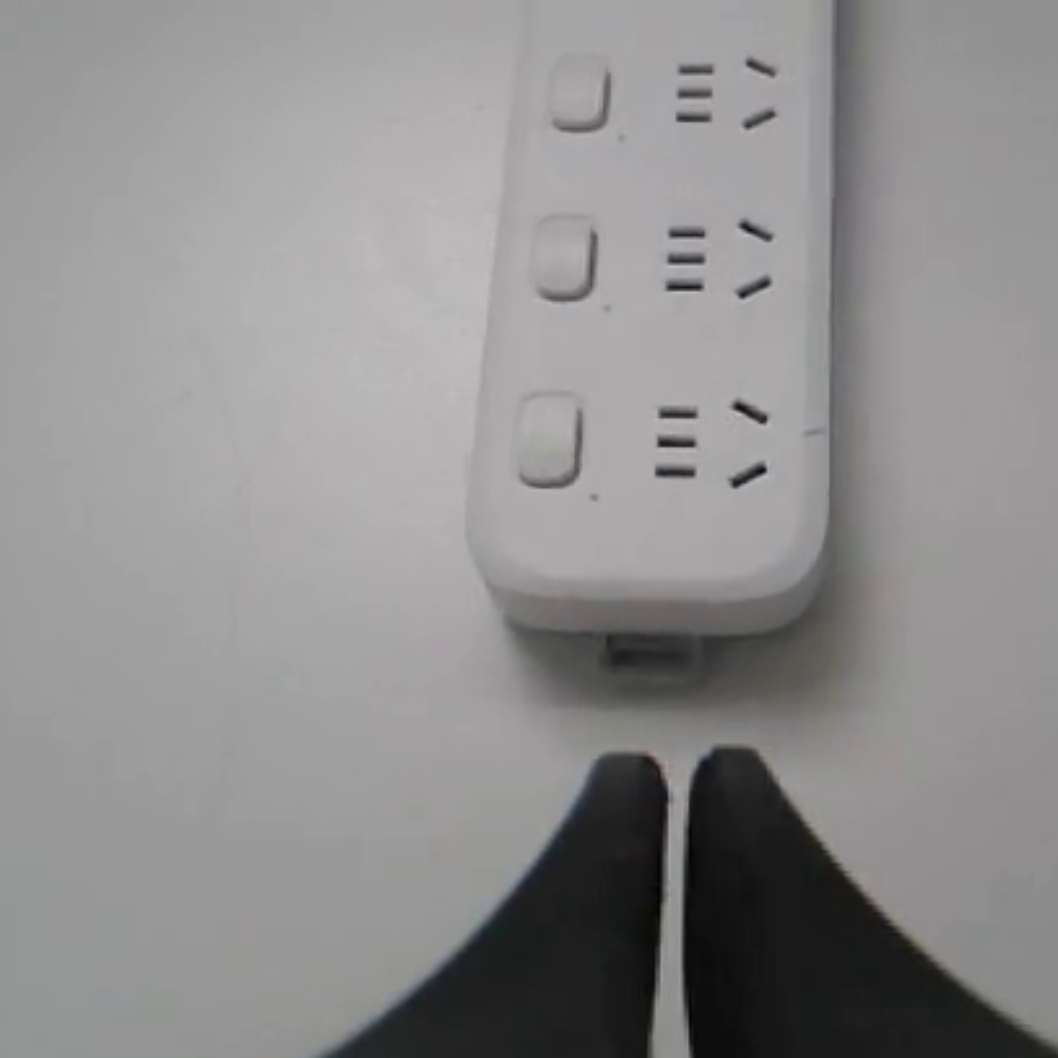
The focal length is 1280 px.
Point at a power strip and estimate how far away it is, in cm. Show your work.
Pixel: (651, 482)
Endpoints: (492, 310), (827, 314)
Size in the image = √((827 − 492)² + (314 − 310)²) = 335 px
Physical size ≈ 6.9 cm
Depth = focal length × physical size / size in the image = 1280 × 6.9 / 335 = 26.4 cm
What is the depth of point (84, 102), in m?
0.323
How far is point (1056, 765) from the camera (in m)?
0.252
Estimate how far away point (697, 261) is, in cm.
26.3
